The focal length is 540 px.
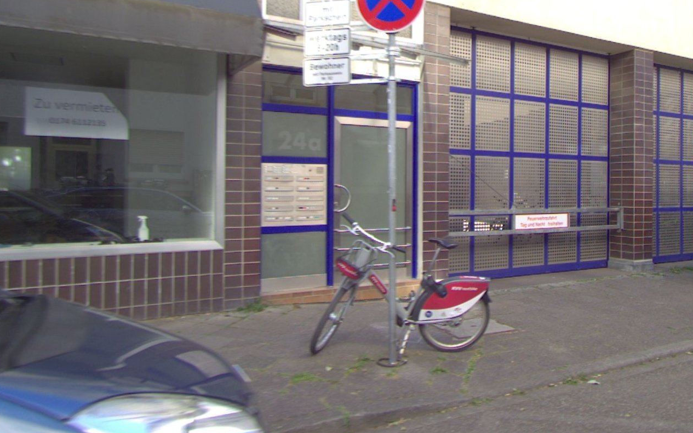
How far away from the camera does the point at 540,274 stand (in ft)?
26.6

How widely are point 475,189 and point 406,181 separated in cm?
140

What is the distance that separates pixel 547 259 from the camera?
8.65 m

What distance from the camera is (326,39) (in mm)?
4613

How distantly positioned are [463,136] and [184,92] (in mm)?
4229

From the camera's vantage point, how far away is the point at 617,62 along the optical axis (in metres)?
8.73

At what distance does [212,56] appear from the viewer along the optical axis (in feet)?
18.9

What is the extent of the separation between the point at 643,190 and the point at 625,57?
7.33 ft

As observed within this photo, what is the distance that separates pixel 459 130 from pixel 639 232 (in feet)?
12.5

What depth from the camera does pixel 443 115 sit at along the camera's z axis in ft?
22.7

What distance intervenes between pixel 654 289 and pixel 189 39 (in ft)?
22.0

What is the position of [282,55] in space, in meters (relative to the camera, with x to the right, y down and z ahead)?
(-0.71, -1.76, 6.17)

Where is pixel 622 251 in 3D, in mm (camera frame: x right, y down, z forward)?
(4766, 586, 8855)

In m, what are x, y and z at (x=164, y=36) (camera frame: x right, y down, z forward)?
(-1.45, -1.40, 4.47)

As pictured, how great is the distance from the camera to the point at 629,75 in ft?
28.0

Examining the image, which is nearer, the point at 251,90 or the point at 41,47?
the point at 251,90

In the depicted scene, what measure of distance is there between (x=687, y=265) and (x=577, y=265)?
2.15 metres

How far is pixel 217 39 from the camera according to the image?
4.61 m

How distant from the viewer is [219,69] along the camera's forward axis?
19.1 ft

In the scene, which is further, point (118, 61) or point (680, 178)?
point (680, 178)

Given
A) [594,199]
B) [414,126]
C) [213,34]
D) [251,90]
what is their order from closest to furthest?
1. [213,34]
2. [251,90]
3. [414,126]
4. [594,199]

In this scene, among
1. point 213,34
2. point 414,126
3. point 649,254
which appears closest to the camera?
point 213,34

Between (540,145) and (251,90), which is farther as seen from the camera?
(540,145)
